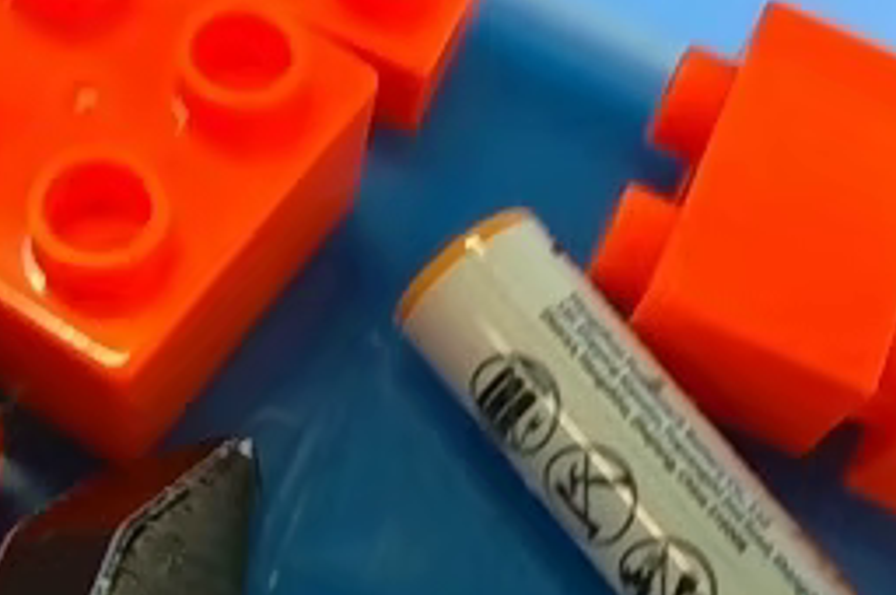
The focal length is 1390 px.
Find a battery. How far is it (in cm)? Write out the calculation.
Position in the image: (656, 498)
Edges: (588, 557), (726, 444)
Apparent size = √((726 - 588)² + (557 - 444)²) = 178 px
True size ≈ 1.3 cm
Depth = focal length · true size / apparent size = 1390 · 1.3 / 178 = 10.2 cm
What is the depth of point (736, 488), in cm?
10.2
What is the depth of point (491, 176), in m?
0.12
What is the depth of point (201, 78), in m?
0.10
